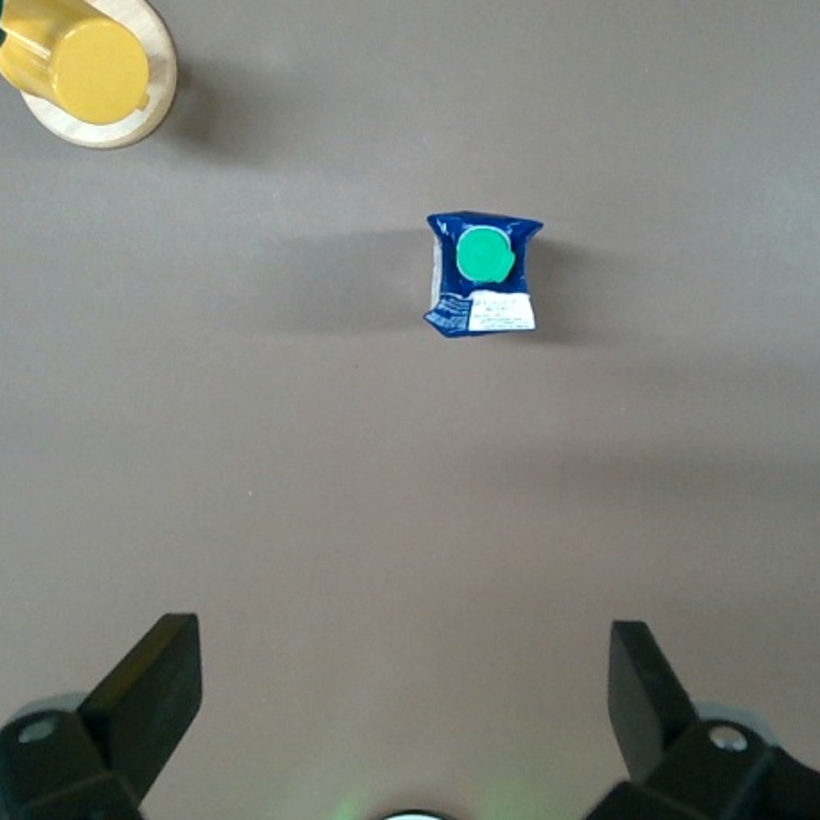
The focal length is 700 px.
Input: Test item: indicate whether the milk is located left or right of the gripper.
Output: Right
Input: From where this photo was taken, how far away is the milk?
Output: About 402 mm
Input: What up/down adjustment of the end effector, in its own frame, centers it on the milk?
Output: 110 mm up
